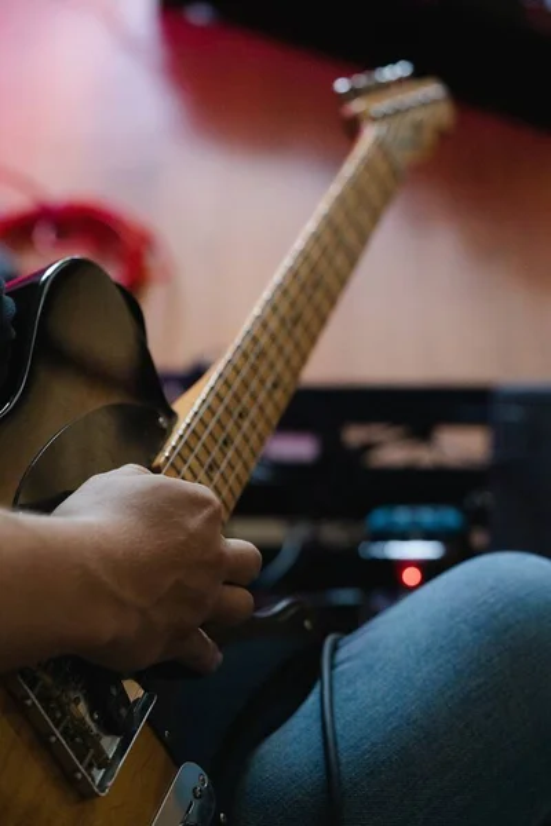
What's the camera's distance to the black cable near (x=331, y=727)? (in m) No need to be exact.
1.2m
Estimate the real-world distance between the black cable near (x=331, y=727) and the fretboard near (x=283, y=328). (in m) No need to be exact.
0.4m
